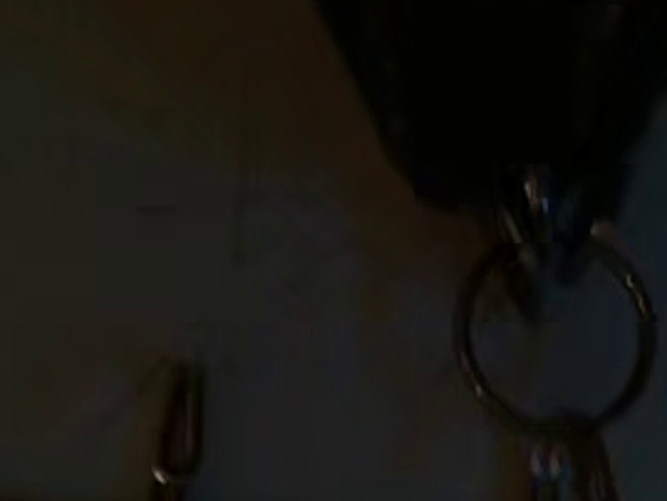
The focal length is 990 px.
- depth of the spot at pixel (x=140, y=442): 0.11 m
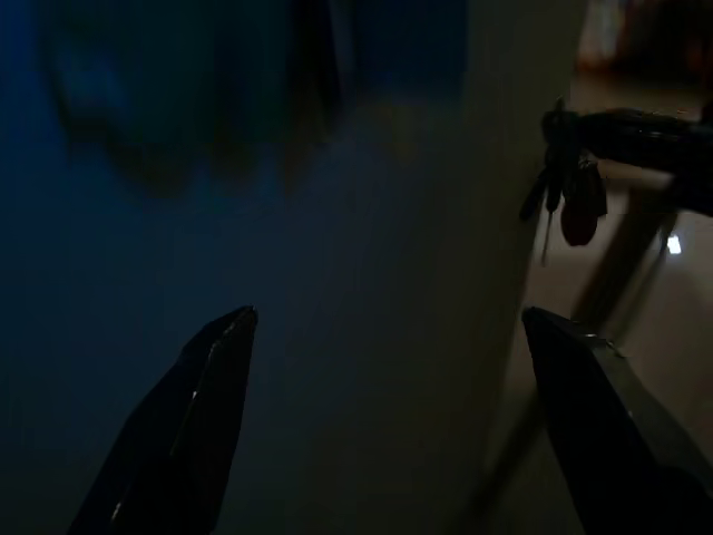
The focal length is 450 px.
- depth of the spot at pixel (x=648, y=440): 0.07 m
